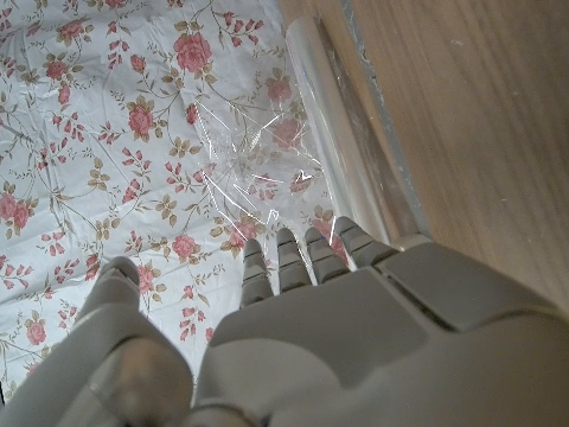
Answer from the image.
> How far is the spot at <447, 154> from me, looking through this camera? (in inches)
7.6 inches
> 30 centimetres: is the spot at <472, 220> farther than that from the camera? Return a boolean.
False
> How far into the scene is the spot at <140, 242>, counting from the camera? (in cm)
54.5 centimetres
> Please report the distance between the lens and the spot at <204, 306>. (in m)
0.522 metres
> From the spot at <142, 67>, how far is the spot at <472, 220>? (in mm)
665 millimetres
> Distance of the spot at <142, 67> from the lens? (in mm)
573 millimetres
